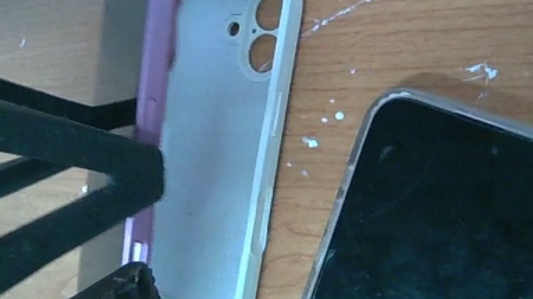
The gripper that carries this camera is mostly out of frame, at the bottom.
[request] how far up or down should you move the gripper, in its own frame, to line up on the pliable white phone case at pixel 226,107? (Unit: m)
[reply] 0.033 down
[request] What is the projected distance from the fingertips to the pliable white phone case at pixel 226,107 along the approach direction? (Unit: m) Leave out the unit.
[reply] 0.131
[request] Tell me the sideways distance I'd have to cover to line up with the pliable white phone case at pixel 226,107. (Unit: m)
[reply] 0.053 to the left
